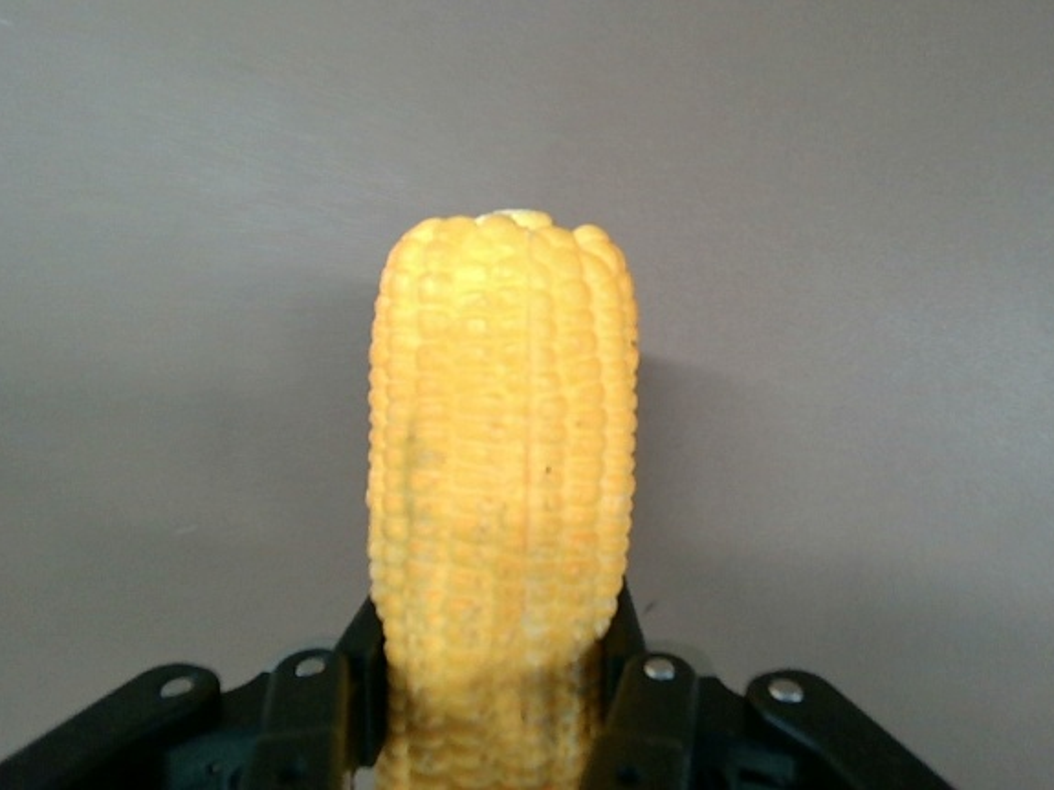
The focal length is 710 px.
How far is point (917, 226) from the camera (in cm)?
22.4
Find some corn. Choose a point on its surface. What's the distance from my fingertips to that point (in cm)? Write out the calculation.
Where the fingertips would meet: pixel (507, 611), depth ≈ 16.4 cm
Corn: pixel (503, 336), depth ≈ 12.2 cm
Ahead = object depth - fingertip depth = 12.2 - 16.4 = -4.2 cm
Right of the fingertips ≈ 0.2 cm
Down from the fingertips ≈ -6.3 cm
Straight-line distance = √(ahead² + right² + down²) = √((-4.2)² + 0.2² + (-6.3)²) = 7.6 cm
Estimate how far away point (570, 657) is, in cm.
12.4
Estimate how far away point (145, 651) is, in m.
0.22
